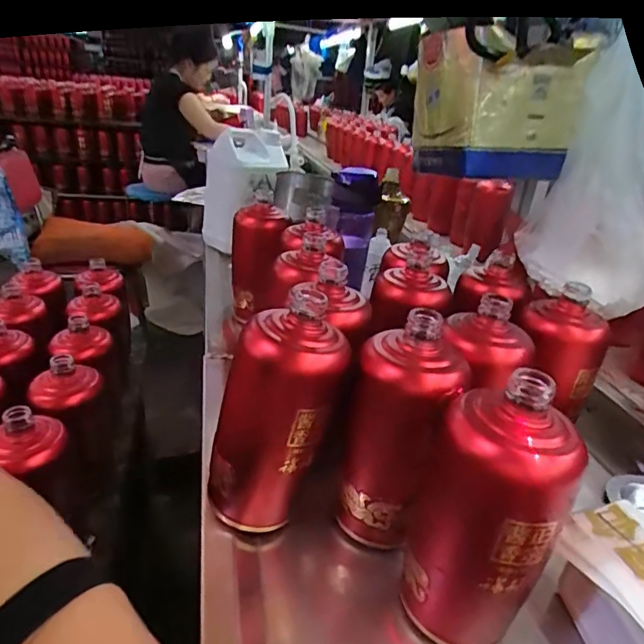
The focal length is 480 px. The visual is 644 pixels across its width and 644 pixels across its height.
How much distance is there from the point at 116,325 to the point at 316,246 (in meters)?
0.40

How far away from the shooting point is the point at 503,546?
0.885 ft

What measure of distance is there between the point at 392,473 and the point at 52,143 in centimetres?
258.6

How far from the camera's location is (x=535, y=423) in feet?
0.89

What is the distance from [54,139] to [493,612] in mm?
2588

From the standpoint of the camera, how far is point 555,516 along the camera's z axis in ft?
0.87

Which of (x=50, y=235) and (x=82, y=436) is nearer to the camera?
(x=82, y=436)

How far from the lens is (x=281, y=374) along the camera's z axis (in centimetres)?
33.9

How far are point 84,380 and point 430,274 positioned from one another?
0.41 m

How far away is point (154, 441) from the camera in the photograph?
1489 mm

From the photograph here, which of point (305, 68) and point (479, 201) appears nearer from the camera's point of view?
point (479, 201)

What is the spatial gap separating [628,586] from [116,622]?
1.017 ft

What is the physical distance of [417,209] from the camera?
1.23m

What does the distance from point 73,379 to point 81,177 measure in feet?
7.17

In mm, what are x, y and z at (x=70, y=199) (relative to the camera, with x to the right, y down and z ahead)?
(-1342, -655, 2564)

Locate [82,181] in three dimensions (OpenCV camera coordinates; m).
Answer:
(-1.197, -0.702, 2.404)

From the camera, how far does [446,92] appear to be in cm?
50.6

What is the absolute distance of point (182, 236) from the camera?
2.16m

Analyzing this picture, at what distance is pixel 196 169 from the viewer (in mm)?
2097

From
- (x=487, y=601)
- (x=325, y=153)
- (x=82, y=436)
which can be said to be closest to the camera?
(x=487, y=601)

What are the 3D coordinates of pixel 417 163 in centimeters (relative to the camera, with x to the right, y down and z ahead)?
(11.3, -18.8, 57.1)

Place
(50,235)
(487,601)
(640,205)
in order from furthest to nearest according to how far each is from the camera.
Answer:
1. (50,235)
2. (640,205)
3. (487,601)

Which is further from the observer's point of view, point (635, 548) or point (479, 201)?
point (479, 201)
